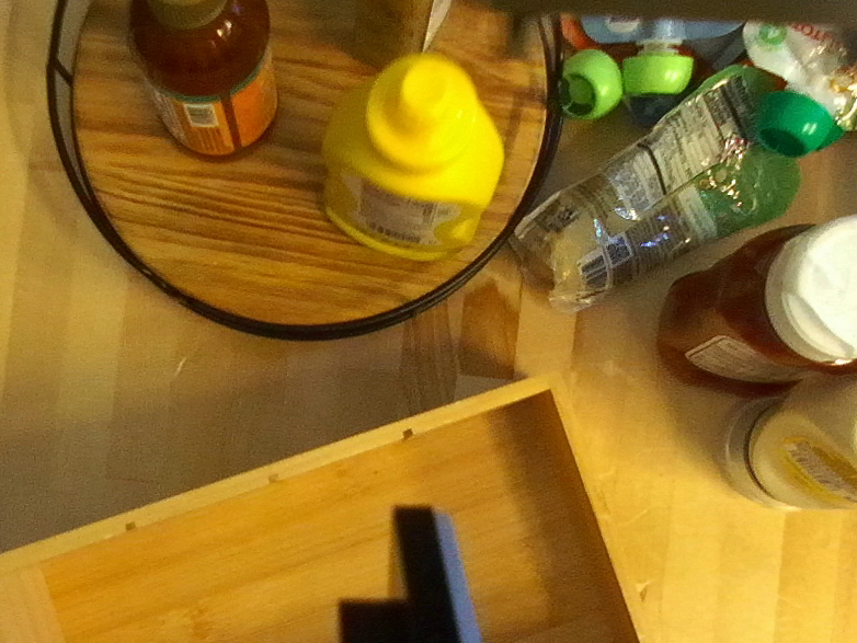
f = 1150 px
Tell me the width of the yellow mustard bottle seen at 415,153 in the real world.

6.8 cm

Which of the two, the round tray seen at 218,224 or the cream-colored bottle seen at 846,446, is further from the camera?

The round tray

